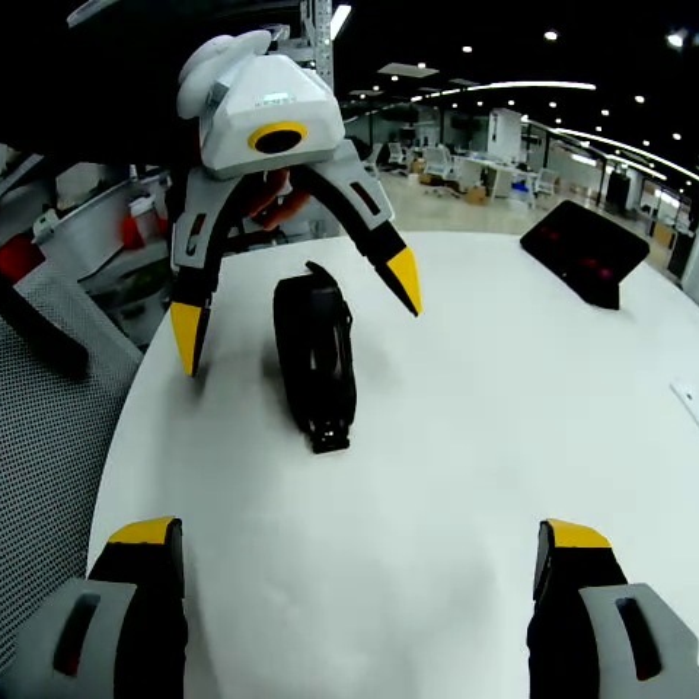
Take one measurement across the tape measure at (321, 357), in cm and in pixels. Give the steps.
Actual span ≈ 4.7 cm
Edges: (279, 360), (352, 355)
Apparent span = √((352 - 279)² + (360 - 355)²) = 73 px
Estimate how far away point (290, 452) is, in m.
0.194
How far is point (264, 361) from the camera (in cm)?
25.9
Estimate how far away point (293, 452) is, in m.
0.194
